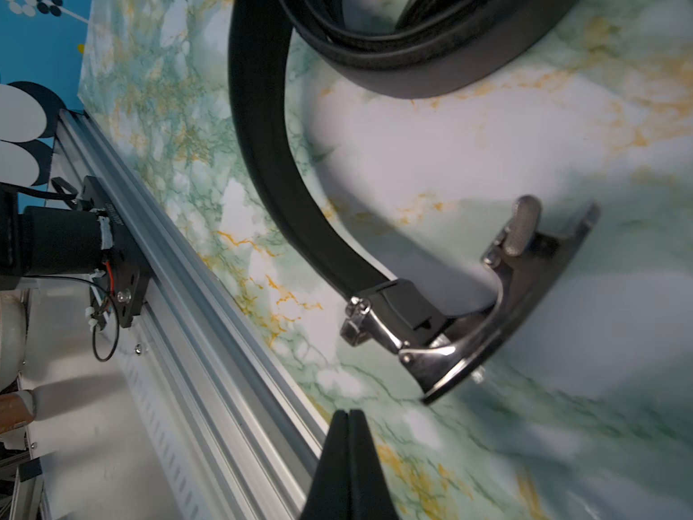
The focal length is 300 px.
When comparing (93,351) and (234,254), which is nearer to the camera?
(234,254)

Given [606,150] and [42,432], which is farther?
[42,432]

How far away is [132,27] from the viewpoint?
0.979 feet

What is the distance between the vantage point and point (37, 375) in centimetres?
45.3

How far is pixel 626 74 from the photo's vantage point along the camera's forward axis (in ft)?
0.300

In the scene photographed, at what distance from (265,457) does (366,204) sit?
14.8 cm

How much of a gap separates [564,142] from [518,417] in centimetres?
8.9

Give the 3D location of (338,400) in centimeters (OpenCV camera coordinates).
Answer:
(-0.3, 6.4, 14.9)

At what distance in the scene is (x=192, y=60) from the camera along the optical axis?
23.1 centimetres

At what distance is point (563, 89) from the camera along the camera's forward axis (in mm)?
100

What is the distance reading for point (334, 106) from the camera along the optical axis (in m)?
0.151

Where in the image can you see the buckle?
(495, 314)

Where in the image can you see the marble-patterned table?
(430, 146)

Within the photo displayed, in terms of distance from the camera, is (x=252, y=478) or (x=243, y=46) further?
(x=252, y=478)

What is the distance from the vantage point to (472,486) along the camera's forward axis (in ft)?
0.378

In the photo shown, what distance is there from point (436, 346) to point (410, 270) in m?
0.047

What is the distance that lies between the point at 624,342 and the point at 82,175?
0.508 metres

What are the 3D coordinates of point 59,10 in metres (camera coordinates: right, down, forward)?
(-0.374, -0.302, 0.381)

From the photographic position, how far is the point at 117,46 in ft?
1.047
